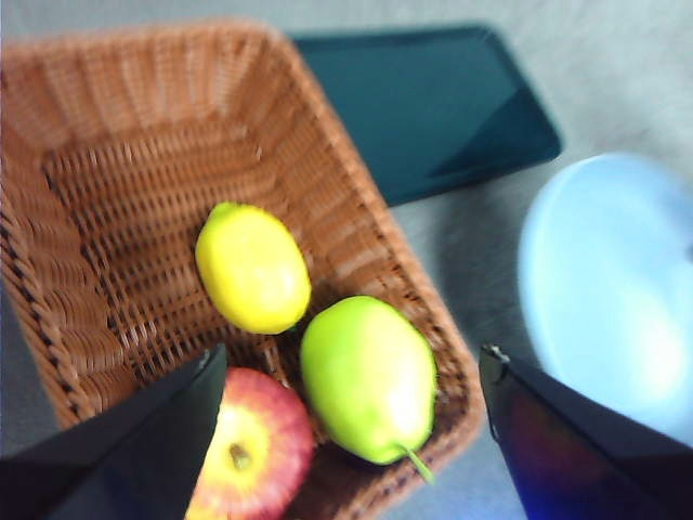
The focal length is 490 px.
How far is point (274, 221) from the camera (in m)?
0.276
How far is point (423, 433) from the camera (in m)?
0.241
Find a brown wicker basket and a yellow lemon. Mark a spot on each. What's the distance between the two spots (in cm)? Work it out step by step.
Brown wicker basket: pixel (99, 152), depth ~ 30.1 cm
Yellow lemon: pixel (251, 268), depth ~ 25.4 cm
Difference across the image ~ 12.4 cm
Depth difference = 30.1 - 25.4 = 4.7 cm
Distance = sqrt(difference across the image**2 + depth difference**2) = sqrt(12.4**2 + 4.7**2) = 13.3 cm
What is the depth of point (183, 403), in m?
0.103
